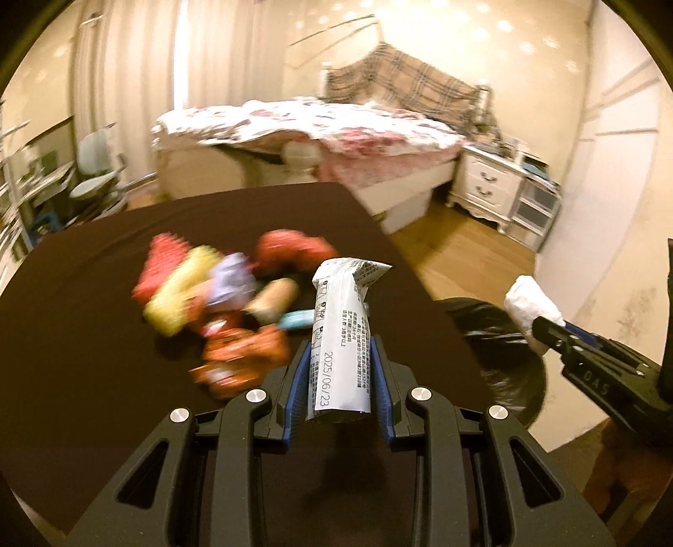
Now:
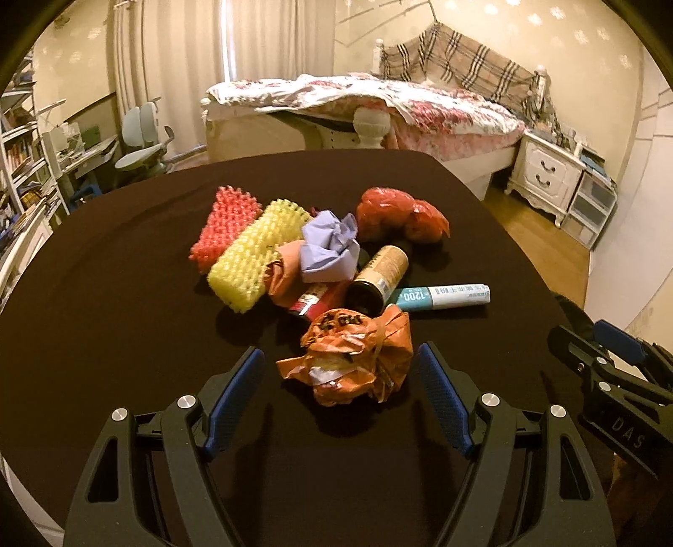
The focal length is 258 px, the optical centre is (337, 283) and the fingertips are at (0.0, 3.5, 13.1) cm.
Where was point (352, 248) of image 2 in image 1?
[247, 283]
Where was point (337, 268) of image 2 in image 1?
[233, 300]
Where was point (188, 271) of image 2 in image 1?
[133, 306]
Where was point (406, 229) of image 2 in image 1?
[298, 263]
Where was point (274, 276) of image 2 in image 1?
[190, 309]
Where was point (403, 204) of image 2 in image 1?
[291, 244]
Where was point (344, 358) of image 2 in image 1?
[226, 364]
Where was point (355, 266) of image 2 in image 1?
[250, 297]
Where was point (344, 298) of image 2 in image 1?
[241, 322]
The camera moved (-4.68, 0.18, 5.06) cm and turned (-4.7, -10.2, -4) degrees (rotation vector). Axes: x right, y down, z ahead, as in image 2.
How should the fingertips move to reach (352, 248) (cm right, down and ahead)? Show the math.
Match in image 1: (247, 283)
Lens distortion: too large to triangulate
Depth by eye ≈ 14.8 cm
Right of the camera = (x − centre x) × depth ÷ focal length = (352 − 337) × 14.8 ÷ 258 = 0.9 cm
Down from the camera = (y − centre y) × depth ÷ focal length = (248 − 283) × 14.8 ÷ 258 = -2.0 cm
From the fingertips = (right, down, depth) − fingertips = (0.9, -2.0, 14.8) − (0.0, 3.5, 13.1) = (0.9, -5.5, 1.7) cm
Between the fingers? no
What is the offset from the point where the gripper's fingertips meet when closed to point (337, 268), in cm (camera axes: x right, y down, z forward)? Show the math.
Match in image 1: (233, 300)
Lens distortion: too large to triangulate
Depth by eye ≈ 14.0 cm
Right of the camera = (x − centre x) × depth ÷ focal length = (337 − 337) × 14.0 ÷ 258 = 0.0 cm
Down from the camera = (y − centre y) × depth ÷ focal length = (268 − 283) × 14.0 ÷ 258 = -0.8 cm
From the fingertips = (right, down, depth) − fingertips = (0.0, -0.8, 14.0) − (0.0, 3.5, 13.1) = (0.0, -4.3, 0.9) cm
Between the fingers? no
